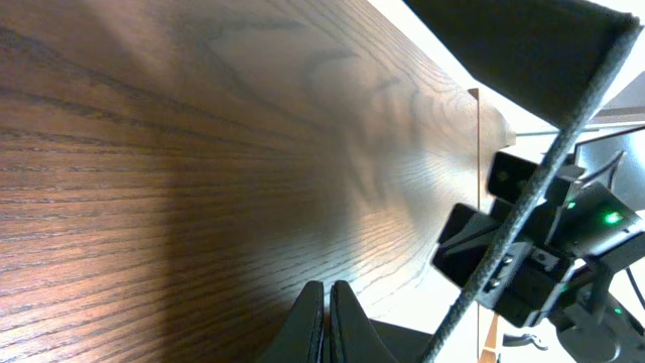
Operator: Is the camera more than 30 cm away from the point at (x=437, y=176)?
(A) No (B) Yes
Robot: (B)
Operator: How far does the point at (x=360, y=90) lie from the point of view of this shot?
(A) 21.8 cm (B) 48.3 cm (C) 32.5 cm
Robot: (C)
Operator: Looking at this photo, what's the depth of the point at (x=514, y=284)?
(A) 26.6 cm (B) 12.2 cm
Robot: (A)
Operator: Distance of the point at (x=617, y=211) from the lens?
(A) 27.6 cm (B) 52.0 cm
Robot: (A)
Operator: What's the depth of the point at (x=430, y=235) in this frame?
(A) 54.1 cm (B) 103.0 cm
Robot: (A)
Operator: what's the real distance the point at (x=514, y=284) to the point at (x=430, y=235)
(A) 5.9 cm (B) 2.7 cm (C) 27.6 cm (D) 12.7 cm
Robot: (C)
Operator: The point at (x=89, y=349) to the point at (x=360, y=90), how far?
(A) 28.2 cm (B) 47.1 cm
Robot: (A)
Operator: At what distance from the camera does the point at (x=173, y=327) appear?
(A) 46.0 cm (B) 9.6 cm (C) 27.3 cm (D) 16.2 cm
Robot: (D)
